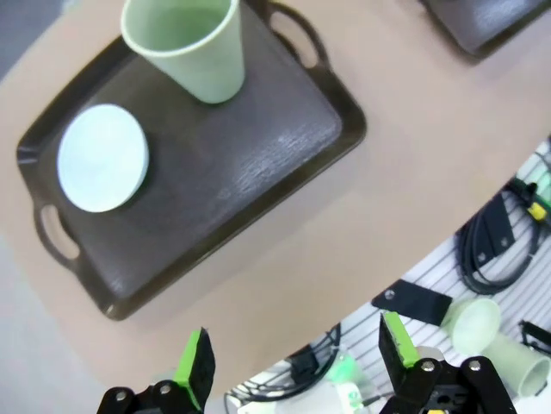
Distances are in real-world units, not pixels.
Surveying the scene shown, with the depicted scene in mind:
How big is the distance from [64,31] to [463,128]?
1.879ft

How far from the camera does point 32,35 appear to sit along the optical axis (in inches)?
11.68

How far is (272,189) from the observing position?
13.40 inches

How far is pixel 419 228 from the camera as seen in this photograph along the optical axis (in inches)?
14.92

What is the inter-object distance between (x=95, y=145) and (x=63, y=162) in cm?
4.6

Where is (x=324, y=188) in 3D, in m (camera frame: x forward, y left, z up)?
(0.360, -0.062, 0.029)

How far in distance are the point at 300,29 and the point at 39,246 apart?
0.43 m

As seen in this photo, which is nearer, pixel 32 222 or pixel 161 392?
pixel 161 392

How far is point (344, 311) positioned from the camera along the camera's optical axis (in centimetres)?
37.3

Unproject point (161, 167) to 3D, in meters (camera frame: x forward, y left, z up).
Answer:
(0.330, 0.122, 0.051)

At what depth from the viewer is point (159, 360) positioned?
0.35m

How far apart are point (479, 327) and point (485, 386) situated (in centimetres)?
55.7

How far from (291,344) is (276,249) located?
12.6 cm

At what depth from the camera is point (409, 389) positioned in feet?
0.26

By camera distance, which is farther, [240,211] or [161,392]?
[240,211]

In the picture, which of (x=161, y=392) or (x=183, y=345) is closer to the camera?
(x=161, y=392)

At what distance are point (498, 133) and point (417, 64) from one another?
176 millimetres

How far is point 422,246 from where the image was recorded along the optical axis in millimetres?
379

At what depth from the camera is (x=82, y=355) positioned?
34.2 centimetres

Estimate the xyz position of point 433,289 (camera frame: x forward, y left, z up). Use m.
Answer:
(0.512, -0.299, -0.140)

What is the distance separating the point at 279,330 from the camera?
0.37m
